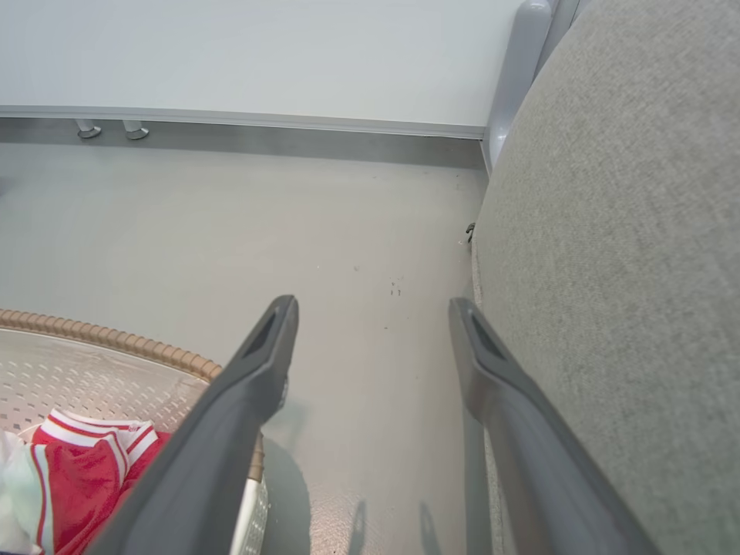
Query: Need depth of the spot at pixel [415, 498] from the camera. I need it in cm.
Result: 29.3 centimetres.
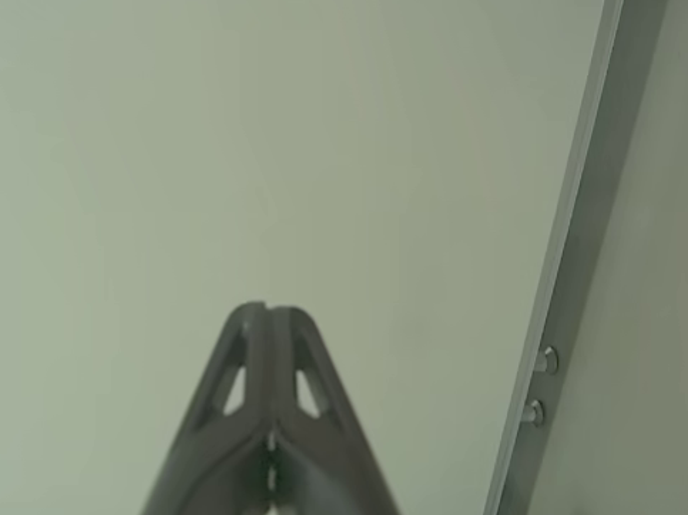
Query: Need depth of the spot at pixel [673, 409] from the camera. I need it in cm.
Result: 73.5 centimetres.
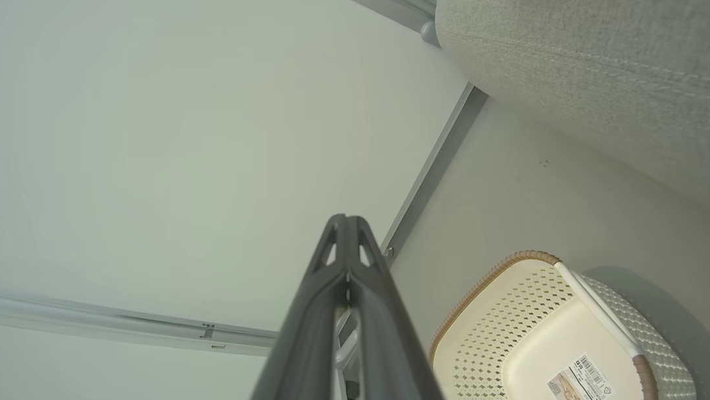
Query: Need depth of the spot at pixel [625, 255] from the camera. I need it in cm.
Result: 42.2 centimetres.
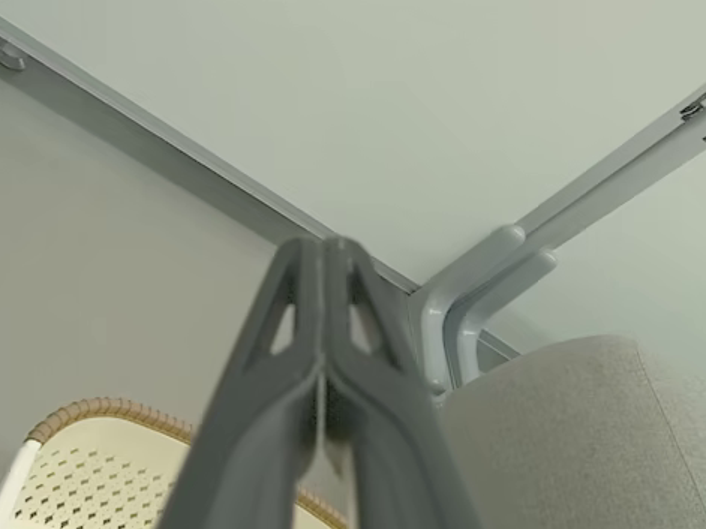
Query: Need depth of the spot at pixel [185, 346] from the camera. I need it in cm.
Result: 71.8 centimetres.
